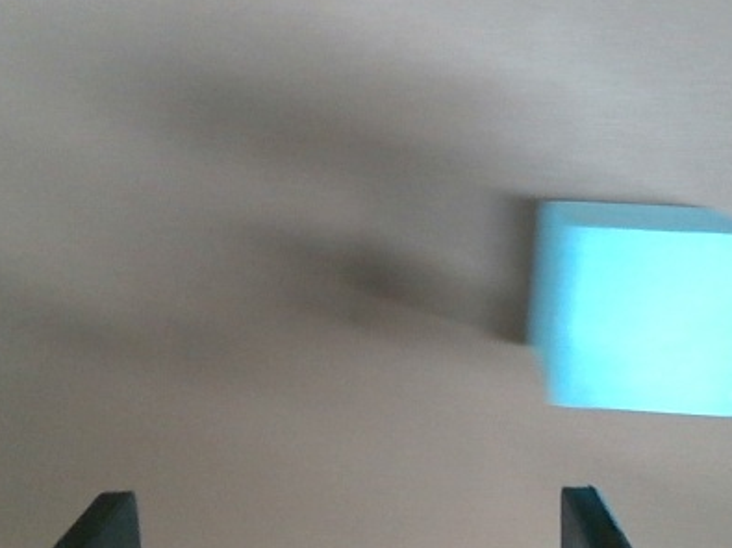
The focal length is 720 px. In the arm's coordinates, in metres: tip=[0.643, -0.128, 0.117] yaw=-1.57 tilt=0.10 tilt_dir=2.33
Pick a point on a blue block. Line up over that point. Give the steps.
Blue block: at (656, 300)
Where the gripper would land: (390, 336)
Error right in the picture ~ 0.084 m
Error up in the picture ~ 0.032 m
Picture right, in the arm's axes = (cos(yaw), sin(yaw)) = (cos(-1.57), sin(-1.57)) = (0.001, -1.000)
Picture up, in the arm's axes = (-sin(yaw), cos(yaw)) = (1.000, 0.001)
Move = error right * picture right + error up * picture up = 0.084 * (0.001, -1.000) + 0.032 * (1.000, 0.001) = (0.032, -0.084) m
New position = tip + move = (0.643, -0.128) + (0.032, -0.084) = (0.675, -0.212) m
Distance to move = sqrt(0.032**2 + (-0.084)**2) = 0.090 m
Lined up already (within 0.02 m)? 0.090 >= 0.02, so no
